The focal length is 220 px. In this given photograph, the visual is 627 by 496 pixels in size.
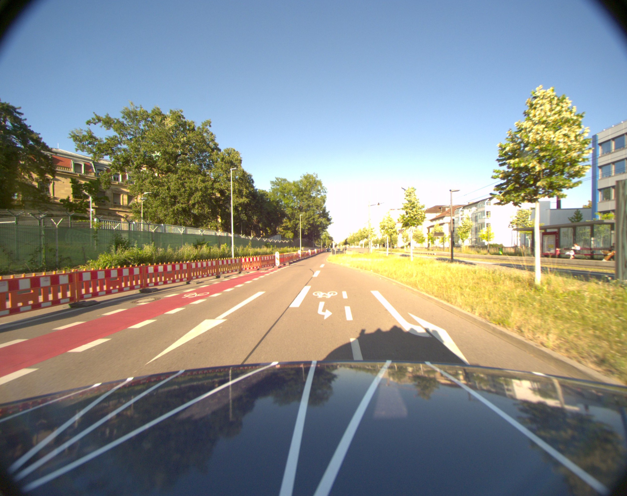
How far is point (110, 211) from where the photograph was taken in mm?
48844

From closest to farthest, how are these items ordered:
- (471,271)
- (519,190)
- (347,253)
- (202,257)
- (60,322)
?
1. (60,322)
2. (519,190)
3. (471,271)
4. (202,257)
5. (347,253)

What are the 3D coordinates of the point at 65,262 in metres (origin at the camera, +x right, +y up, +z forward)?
(-11.95, -0.58, 10.56)

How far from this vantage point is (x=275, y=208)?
2447 inches

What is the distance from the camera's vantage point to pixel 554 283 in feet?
21.0

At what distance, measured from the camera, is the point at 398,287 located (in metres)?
8.24

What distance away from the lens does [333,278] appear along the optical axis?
11504mm

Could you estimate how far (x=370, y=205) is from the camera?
3951cm

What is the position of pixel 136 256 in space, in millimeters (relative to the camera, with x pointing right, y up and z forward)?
(-9752, -310, 12036)

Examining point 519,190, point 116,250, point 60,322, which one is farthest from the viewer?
point 116,250

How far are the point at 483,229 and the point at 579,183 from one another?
54143 millimetres

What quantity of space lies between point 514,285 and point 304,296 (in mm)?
6886

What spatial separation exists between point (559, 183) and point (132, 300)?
1348 centimetres

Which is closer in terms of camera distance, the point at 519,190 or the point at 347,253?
the point at 519,190

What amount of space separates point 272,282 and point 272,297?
3.61 meters

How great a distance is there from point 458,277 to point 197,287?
11777 millimetres

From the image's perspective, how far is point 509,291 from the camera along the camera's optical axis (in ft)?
21.4

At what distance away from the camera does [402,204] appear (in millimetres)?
16334

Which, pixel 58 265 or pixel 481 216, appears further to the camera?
pixel 481 216

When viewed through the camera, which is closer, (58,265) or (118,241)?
(58,265)

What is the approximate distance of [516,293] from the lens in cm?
635

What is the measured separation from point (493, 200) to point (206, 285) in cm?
1223

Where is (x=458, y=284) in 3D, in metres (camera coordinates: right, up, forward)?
(5.21, -1.24, 7.97)
